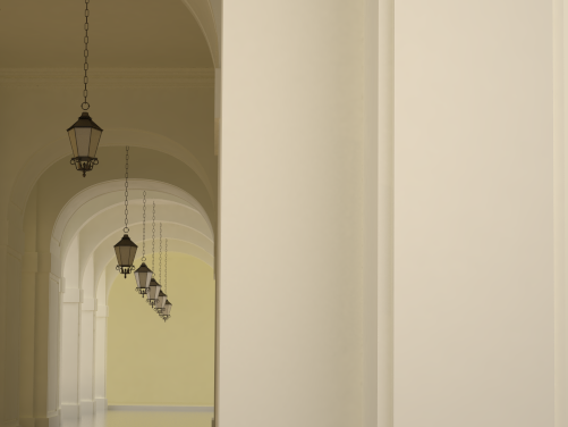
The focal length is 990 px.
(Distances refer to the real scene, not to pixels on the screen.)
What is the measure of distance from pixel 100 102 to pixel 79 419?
47.2 ft

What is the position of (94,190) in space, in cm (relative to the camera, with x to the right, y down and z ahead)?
(-422, -53, 2205)

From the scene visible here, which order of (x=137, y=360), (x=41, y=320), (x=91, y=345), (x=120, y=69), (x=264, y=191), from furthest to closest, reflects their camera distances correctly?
(x=137, y=360), (x=91, y=345), (x=41, y=320), (x=120, y=69), (x=264, y=191)

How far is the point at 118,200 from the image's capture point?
87.8 ft

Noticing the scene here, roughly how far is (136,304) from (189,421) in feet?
49.8

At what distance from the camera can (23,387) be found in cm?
2060

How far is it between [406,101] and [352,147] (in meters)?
0.42

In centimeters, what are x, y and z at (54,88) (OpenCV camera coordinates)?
(-396, -216, 1720)

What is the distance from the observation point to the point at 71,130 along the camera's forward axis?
1338cm

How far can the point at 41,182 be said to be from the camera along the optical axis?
70.3ft

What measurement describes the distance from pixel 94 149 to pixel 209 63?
409cm

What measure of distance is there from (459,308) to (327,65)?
1.13m

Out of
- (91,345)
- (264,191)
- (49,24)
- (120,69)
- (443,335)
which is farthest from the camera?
(91,345)

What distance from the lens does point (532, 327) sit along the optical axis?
3.52 meters

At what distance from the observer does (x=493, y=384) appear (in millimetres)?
3481

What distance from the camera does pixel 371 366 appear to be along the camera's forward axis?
3.63 meters

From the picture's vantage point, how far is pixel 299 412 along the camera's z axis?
3.81m

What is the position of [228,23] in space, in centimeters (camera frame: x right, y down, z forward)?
(-23, -74, 403)

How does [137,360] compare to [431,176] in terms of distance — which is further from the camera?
[137,360]

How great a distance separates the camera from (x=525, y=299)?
354 centimetres

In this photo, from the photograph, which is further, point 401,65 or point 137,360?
point 137,360

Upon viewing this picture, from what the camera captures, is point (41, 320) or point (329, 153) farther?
point (41, 320)

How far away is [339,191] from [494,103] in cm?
67
